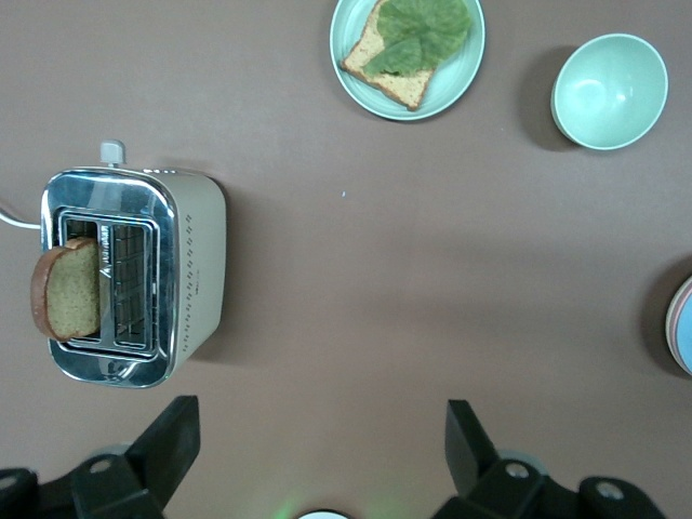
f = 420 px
Answer this for the image: the point at (604, 493) closer to the camera than the point at (237, 332)?
yes
Answer this for the image: the point at (279, 261) closer to the camera than the point at (195, 263)?
no
Estimate the distance between the camera and the point at (655, 230).
about 590 mm
